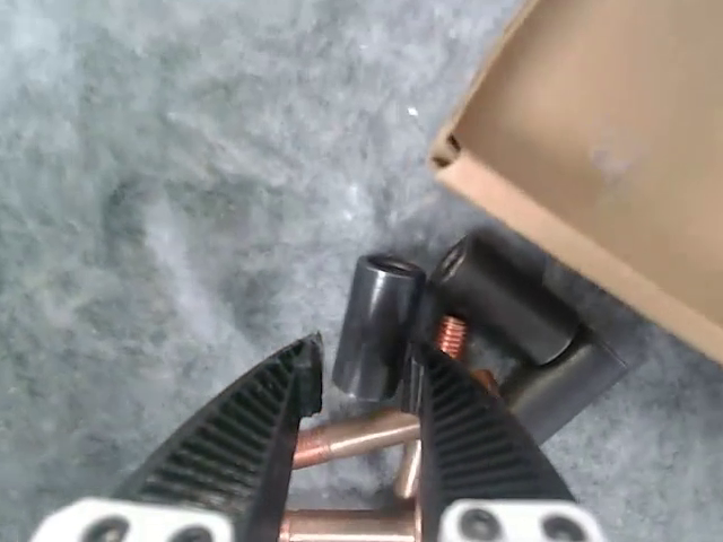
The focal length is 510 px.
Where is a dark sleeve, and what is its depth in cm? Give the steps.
Position in the image: (380, 321)
Edges: (362, 401), (394, 258)
Size in the image = √((394 − 362)² + (401 − 258)²) = 147 px
Real size ≈ 3.7 cm
Depth = focal length × real size / size in the image = 510 × 3.7 / 147 = 12.8 cm
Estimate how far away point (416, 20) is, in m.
0.13
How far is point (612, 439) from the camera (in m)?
0.14
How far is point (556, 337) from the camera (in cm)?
12.5
